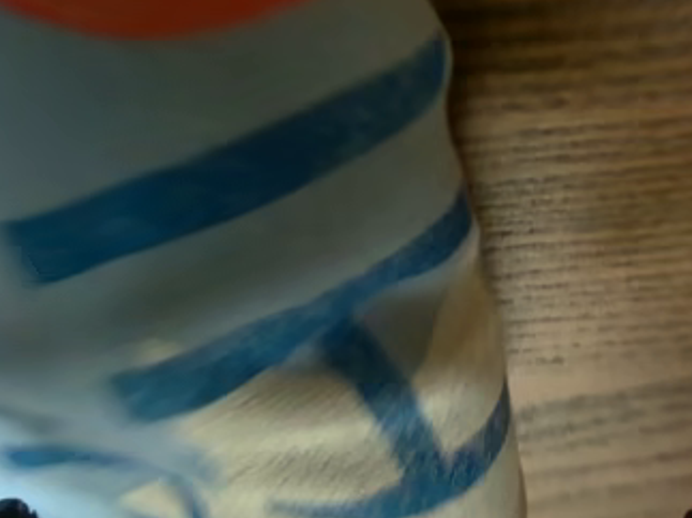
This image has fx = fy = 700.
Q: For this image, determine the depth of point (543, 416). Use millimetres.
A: Approximately 140 mm
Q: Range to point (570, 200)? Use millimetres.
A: Approximately 120 mm
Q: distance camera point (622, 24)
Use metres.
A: Approximately 0.106 m
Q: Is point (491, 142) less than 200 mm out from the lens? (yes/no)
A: Yes
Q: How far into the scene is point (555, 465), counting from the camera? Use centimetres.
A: Approximately 14.5 cm
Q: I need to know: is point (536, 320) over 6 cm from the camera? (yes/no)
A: Yes
